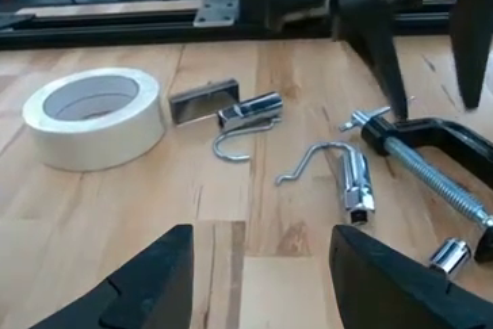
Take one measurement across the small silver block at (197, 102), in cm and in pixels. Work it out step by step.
Real span: about 6.4 cm
Edge pixels: (171, 111), (238, 90)
Apparent span = sqrt((238 - 171)^2 + (111 - 90)^2) = 70 px
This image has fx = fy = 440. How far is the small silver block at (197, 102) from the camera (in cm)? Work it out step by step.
Depth = focal length * real span / apparent span = 440 * 6.4 / 70 = 40.2 cm
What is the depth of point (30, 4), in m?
2.217
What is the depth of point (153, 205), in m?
0.311
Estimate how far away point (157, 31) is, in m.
0.548
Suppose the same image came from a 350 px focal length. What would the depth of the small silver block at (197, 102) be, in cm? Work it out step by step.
Depth = focal length * real span / apparent span = 350 * 6.4 / 70 = 32.0 cm
